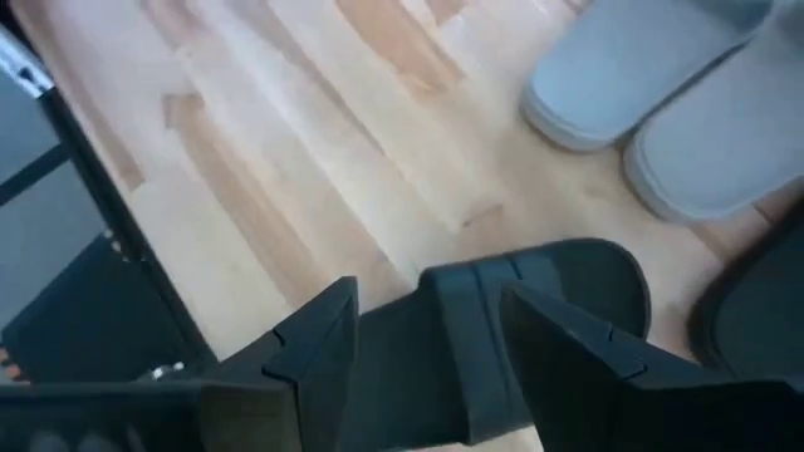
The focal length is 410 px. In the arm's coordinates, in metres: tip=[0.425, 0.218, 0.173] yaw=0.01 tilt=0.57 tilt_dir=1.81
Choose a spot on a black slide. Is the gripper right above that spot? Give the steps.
Black slide: pixel (528, 319)
Where the gripper would land: (451, 302)
Error right in the image: about 0.020 m
Error up in the image: about -0.005 m
Image right, in the arm's axes = (cos(yaw), sin(yaw)) = (cos(0.01), sin(0.01)) = (1.000, 0.010)
Image up, in the arm's axes = (-sin(yaw), cos(yaw)) = (-0.010, 1.000)
Move = error right * image right + error up * image up = 0.020 * (1.000, 0.010) + (-0.005) * (-0.010, 1.000) = (0.020, -0.005) m
Target = tip + move = (0.425, 0.218) + (0.020, -0.005) = (0.445, 0.213) m
Length of the move = sqrt(0.020^2 + (-0.005)^2) = 0.021 m
Lined up (within 0.02 m)? 0.021 >= 0.02, so no
